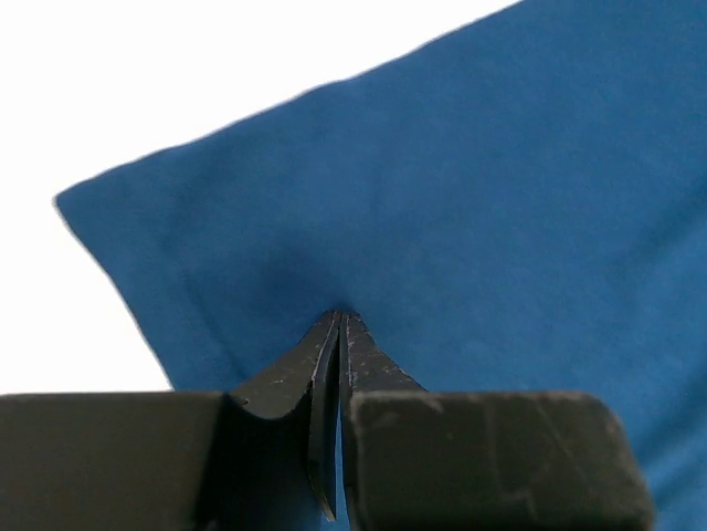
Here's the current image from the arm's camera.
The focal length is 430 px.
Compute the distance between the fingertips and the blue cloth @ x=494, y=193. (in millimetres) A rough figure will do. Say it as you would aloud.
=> sixty-six millimetres
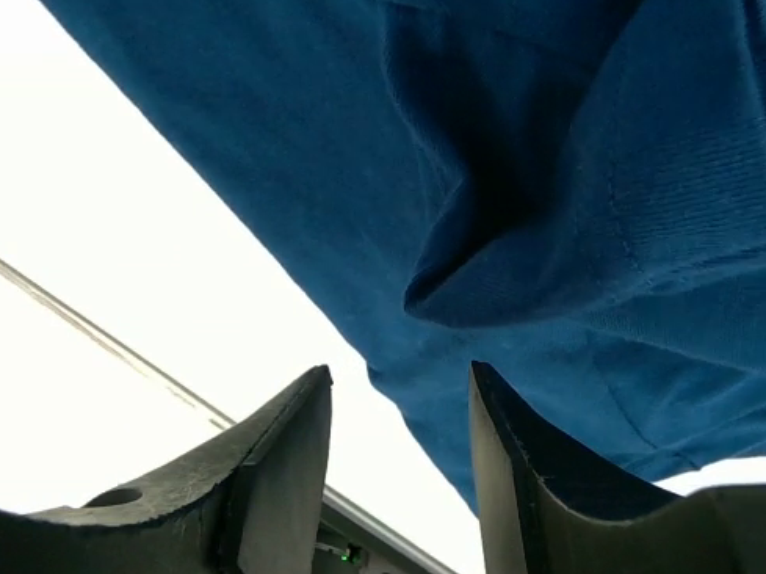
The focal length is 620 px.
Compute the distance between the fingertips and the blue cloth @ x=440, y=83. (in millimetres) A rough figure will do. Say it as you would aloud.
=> sixty-seven millimetres
